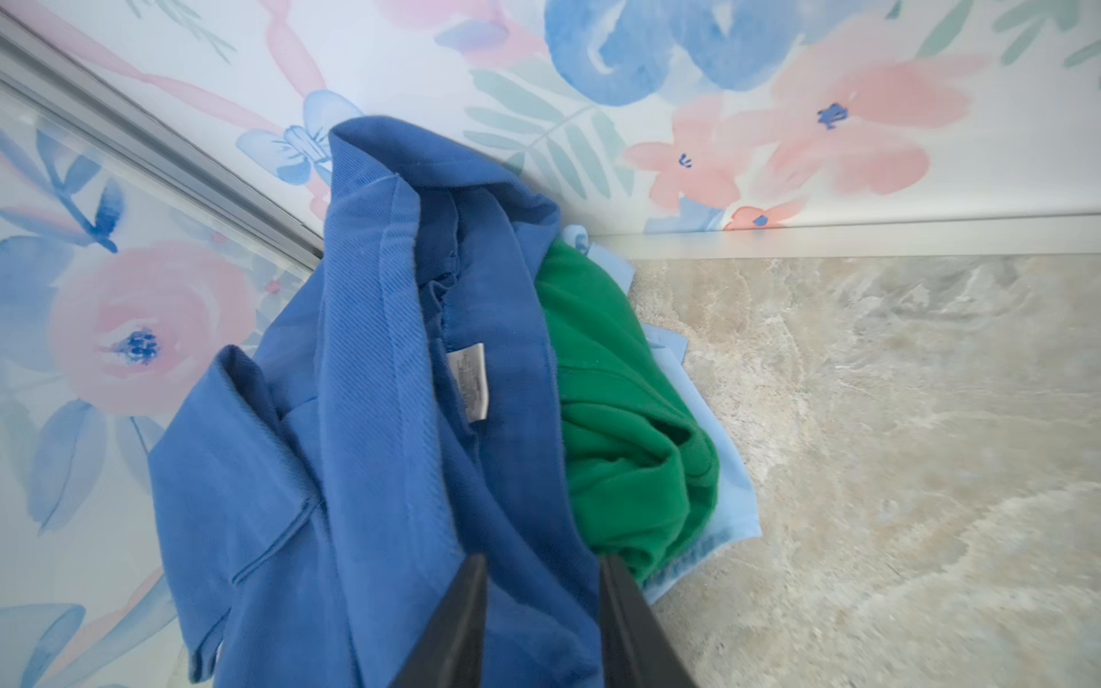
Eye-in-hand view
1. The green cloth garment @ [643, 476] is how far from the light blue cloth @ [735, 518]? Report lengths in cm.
Around 6.2 centimeters
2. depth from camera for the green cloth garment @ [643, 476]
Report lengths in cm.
Around 14.2 centimeters
